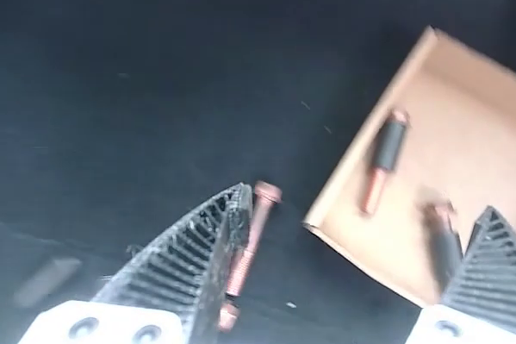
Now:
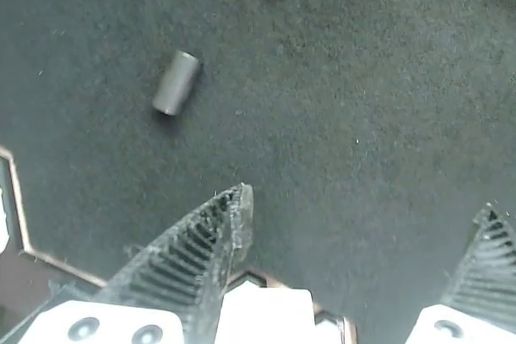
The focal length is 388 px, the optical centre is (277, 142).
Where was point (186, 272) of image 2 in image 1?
on the gripper
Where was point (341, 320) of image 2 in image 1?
out of view
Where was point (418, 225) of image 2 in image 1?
out of view
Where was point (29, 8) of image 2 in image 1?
out of view
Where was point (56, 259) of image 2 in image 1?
out of view
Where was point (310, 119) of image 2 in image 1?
out of view
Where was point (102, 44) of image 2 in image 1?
out of view
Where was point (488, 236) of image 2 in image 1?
on the gripper
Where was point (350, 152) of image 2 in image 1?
out of view
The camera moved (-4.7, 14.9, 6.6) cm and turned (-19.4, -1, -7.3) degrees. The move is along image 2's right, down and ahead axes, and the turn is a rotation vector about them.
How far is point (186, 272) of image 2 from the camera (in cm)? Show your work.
In image 1: it moves with the camera, so can't triangulate
Estimated depth ≈ 9.5 cm
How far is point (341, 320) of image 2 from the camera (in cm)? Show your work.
In image 1: out of view, so can't triangulate
Estimated depth ≈ 24.1 cm
